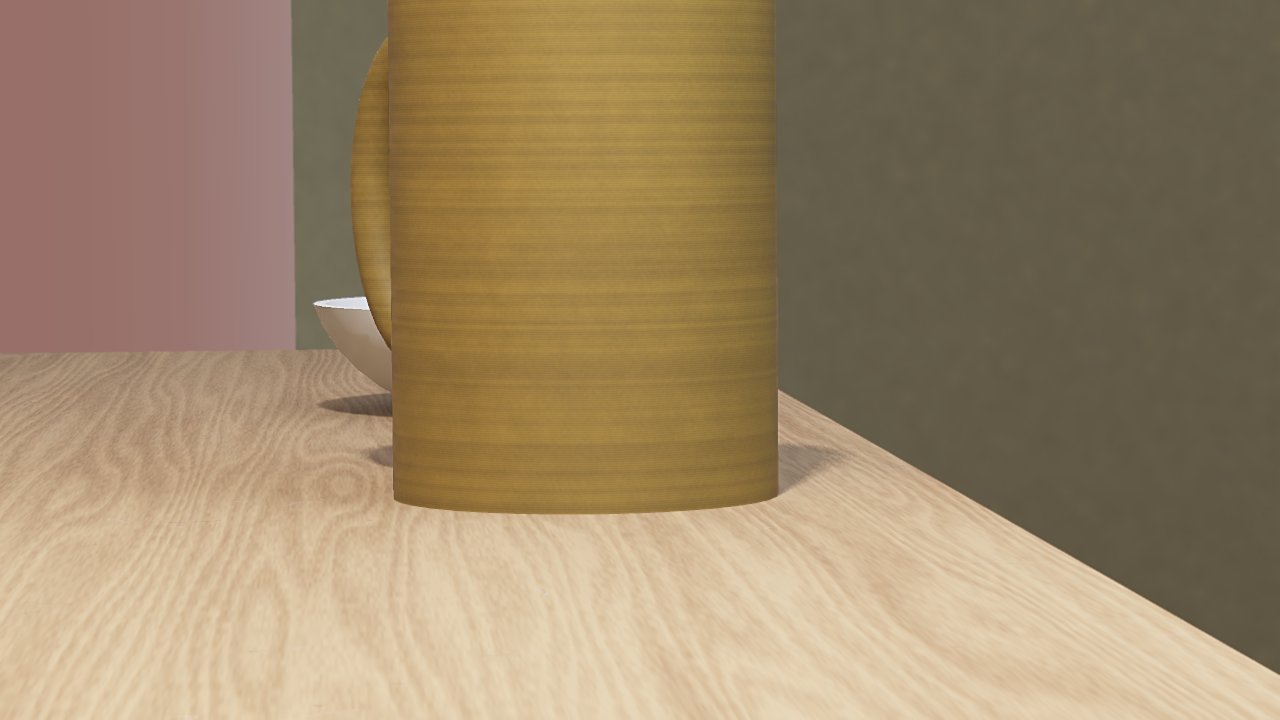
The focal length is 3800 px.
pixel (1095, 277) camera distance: 474 cm
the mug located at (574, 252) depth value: 71 cm
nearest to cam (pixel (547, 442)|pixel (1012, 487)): Pixel (547, 442)
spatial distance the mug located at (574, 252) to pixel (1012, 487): 420 cm
